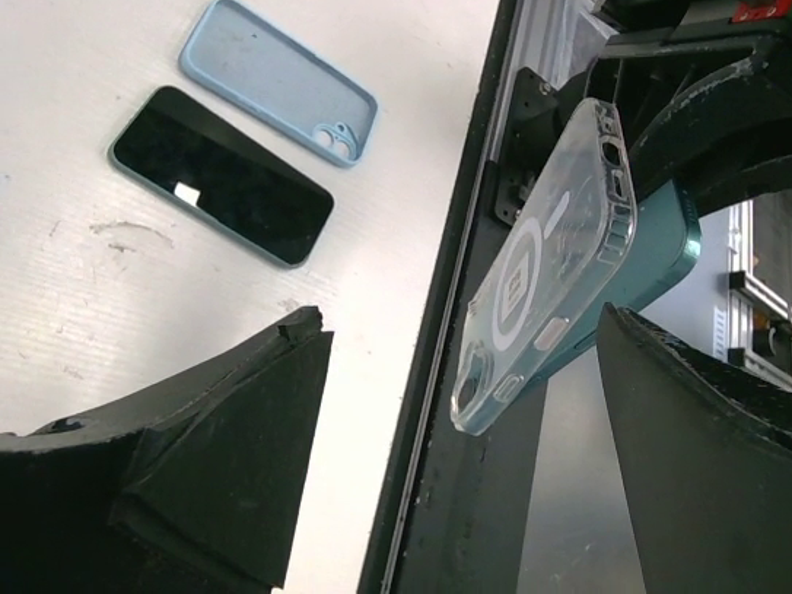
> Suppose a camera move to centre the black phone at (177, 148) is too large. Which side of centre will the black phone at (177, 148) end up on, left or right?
Right.
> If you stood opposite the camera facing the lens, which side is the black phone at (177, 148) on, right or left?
Right.
